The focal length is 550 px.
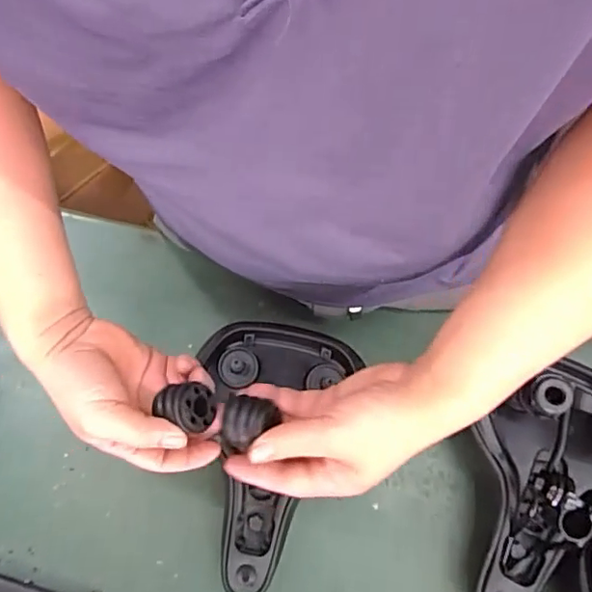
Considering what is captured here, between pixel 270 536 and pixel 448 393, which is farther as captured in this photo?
pixel 270 536

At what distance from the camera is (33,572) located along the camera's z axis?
53.4 cm

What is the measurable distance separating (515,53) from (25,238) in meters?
0.328

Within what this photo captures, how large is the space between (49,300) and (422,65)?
0.306 meters

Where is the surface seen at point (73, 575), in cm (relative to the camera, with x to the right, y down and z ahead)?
(-22.2, 27.4, 53.7)

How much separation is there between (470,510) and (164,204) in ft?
1.453

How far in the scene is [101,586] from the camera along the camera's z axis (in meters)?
0.536

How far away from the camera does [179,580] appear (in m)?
0.546

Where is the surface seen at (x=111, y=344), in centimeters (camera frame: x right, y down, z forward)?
(-14.6, 3.7, 41.7)

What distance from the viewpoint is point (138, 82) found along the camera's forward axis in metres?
0.231

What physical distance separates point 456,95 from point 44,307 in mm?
313

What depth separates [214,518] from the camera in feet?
1.868

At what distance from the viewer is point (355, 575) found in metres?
0.564

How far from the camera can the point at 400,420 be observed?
14.75 inches

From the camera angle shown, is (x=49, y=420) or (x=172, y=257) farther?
(x=172, y=257)

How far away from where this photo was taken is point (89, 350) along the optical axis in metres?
0.398

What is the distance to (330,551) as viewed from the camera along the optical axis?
0.567 m

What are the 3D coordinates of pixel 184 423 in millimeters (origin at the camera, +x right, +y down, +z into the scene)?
(-82, 91, 393)

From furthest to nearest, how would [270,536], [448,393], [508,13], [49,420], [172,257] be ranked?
[172,257]
[49,420]
[270,536]
[448,393]
[508,13]

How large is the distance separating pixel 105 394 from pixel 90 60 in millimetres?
238

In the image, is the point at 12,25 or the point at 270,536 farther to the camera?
the point at 270,536

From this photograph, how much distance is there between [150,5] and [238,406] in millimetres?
288

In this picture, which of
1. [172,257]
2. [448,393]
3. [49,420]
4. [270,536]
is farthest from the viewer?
[172,257]
